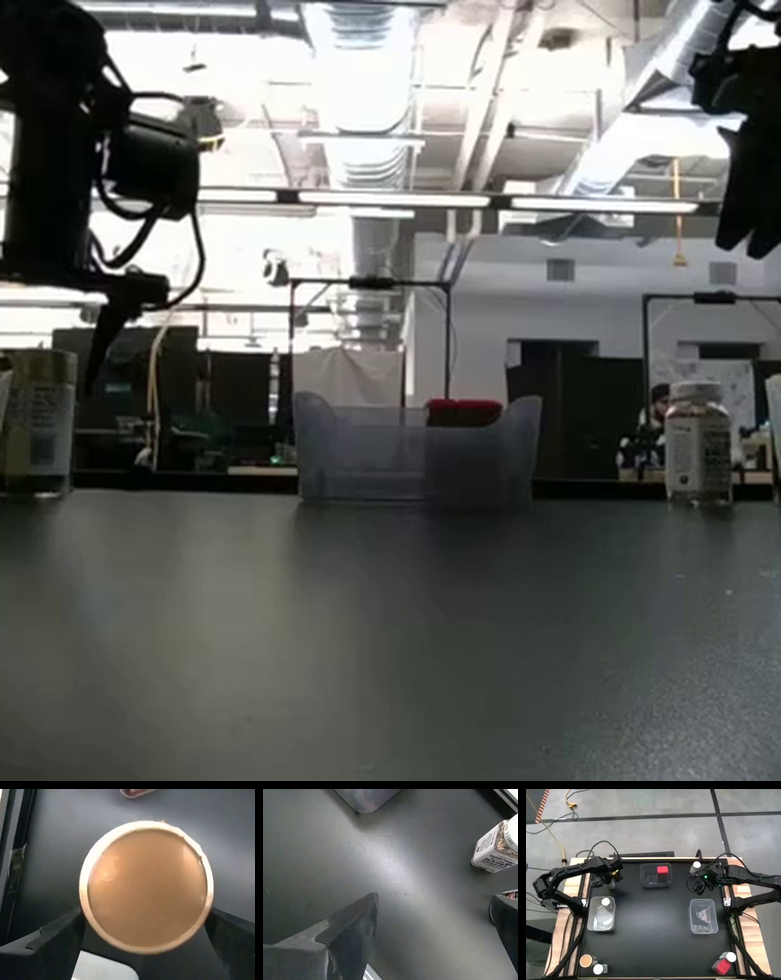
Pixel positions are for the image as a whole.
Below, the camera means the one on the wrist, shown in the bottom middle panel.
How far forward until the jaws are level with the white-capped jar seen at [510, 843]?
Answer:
0.122 metres.
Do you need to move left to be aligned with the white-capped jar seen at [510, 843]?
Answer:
No.
